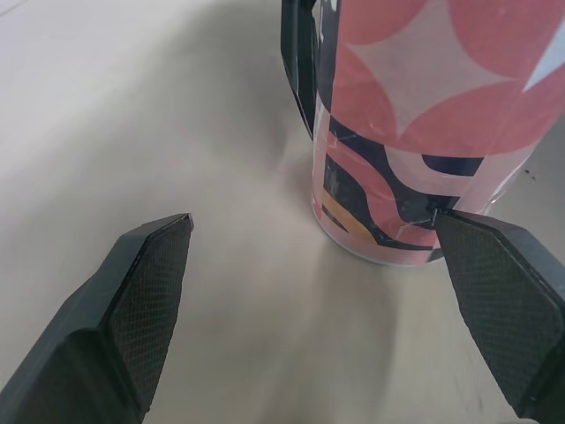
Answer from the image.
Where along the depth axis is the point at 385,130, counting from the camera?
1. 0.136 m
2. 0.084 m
2
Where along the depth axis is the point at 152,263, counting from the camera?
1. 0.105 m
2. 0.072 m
2
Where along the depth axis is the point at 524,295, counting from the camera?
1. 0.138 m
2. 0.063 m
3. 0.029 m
2
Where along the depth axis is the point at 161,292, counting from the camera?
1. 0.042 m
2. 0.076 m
2
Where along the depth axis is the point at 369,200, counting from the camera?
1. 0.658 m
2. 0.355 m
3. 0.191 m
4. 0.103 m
4
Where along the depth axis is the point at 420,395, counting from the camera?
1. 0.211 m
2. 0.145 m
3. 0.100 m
3
